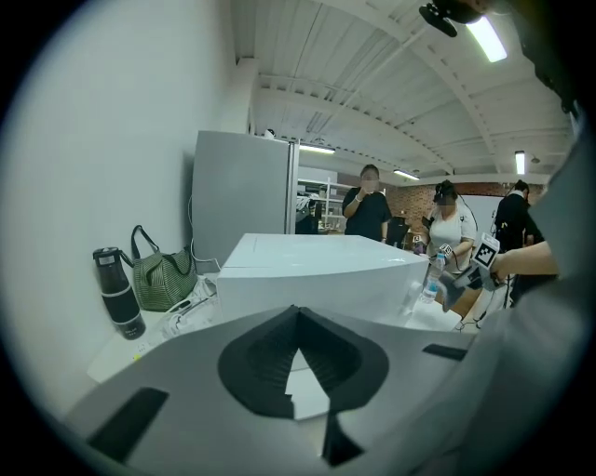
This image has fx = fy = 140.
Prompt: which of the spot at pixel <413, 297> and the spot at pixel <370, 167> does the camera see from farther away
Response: The spot at pixel <370, 167>.

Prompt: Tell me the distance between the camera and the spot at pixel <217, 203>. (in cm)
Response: About 66.6 cm.

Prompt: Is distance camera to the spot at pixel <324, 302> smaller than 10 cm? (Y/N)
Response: N.

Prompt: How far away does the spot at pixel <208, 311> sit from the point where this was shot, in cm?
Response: About 41.4 cm.

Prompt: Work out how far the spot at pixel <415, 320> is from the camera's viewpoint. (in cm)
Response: About 40.5 cm.

